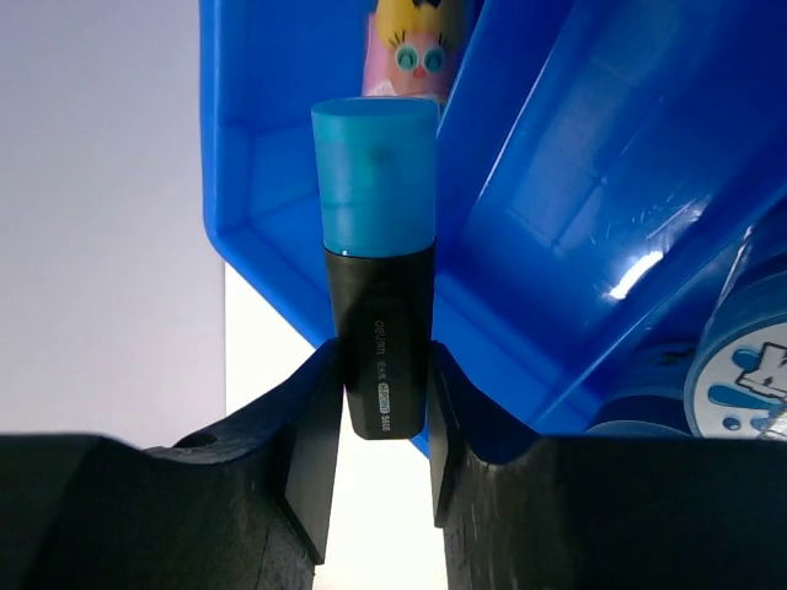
Query: What is the remaining forward travel for the fingers to reach the pink patterned tube seen at <418, 49>? I need it in millimetres.
Result: 86
Query: Sideways, where's the blue tray seen at <252, 184> compared to the fingertips? I need it in millimetres.
Result: left by 65
Query: Is the gripper's aim off the pink patterned tube seen at <418, 49> by no more than 30 mm? True or false?
Result: false
Query: How big is the gap between the gripper tips and the blue-capped highlighter seen at <376, 246>? I need it in millimetres.
Result: 48
Query: Lateral shift needed to align the end effector with the patterned disc seen at <744, 375>? I need it in millimetres.
Result: right by 85
Query: how far ahead of the gripper tips is the blue tray seen at <252, 184> along its axis
I need it in millimetres.
Result: 99
